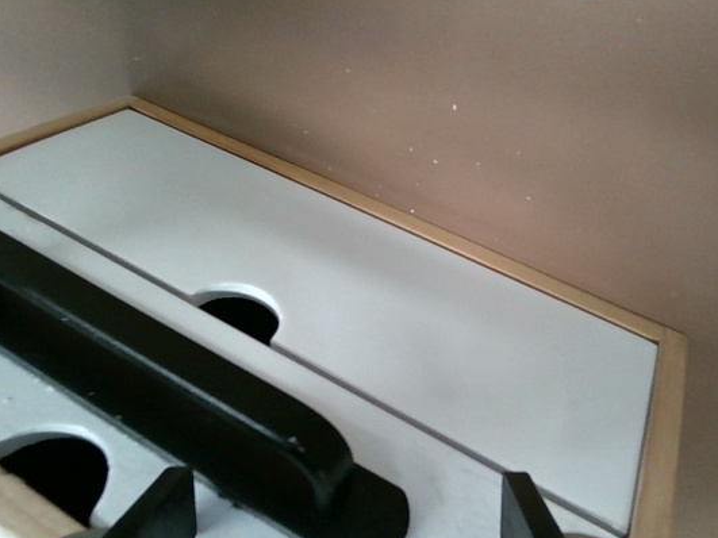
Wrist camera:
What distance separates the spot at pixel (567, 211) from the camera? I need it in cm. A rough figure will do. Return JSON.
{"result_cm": 23}
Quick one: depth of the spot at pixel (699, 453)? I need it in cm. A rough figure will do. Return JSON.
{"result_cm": 26}
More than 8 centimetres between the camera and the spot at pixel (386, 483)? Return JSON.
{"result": true}
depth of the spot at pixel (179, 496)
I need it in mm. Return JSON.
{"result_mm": 139}
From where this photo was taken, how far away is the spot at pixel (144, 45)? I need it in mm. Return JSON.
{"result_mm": 303}
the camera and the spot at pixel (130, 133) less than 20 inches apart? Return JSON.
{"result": true}
